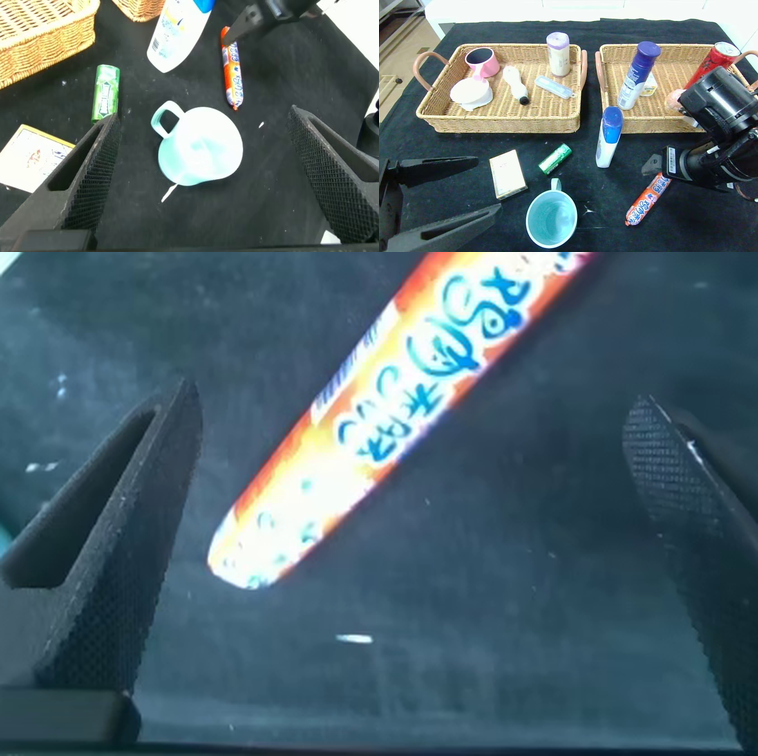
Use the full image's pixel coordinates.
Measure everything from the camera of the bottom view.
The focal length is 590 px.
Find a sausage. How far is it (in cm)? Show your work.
Location: (418, 368)
Edge pixels: (381, 315), (470, 389)
Span in pixels = √((470 - 381)² + (389 - 315)²) = 116 px
Real span ≈ 2.8 cm
Depth = focal length × real span / span in pixels = 590 × 2.8 / 116 = 14.2 cm
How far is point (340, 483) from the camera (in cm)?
16.4
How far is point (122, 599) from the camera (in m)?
0.095
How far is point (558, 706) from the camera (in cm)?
24.1
